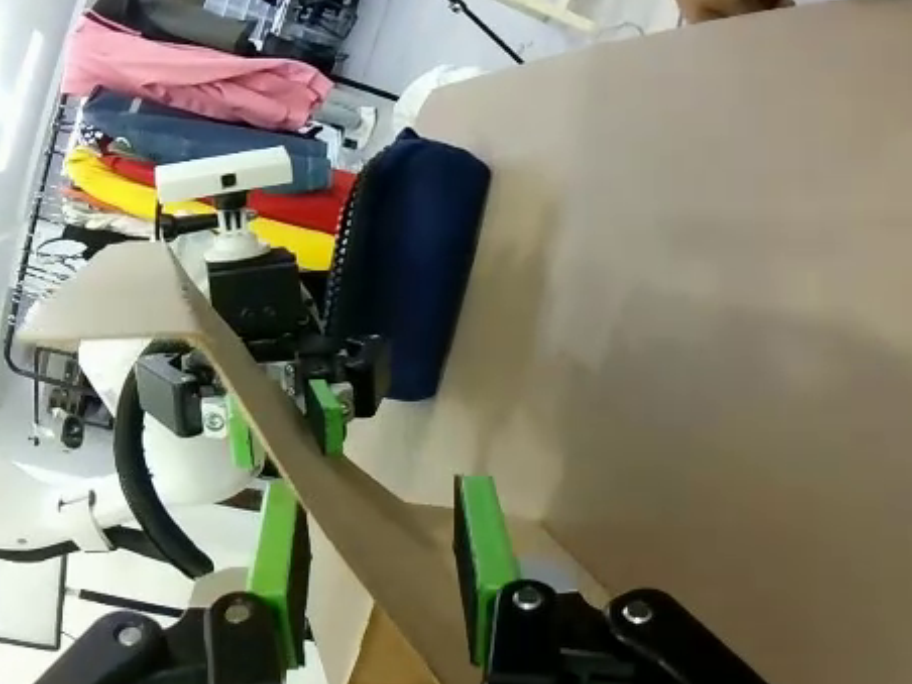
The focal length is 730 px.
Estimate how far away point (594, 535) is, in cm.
34.6
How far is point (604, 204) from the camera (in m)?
0.41
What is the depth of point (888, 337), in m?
0.20
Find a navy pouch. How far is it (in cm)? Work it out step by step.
Pixel: (414, 208)
Opposite edges: (335, 247), (468, 281)
Apparent span = √((468 − 335)² + (281 − 247)²) = 137 px
Real span ≈ 10.8 cm
Depth = focal length × real span / apparent span = 730 × 10.8 / 137 = 57.5 cm
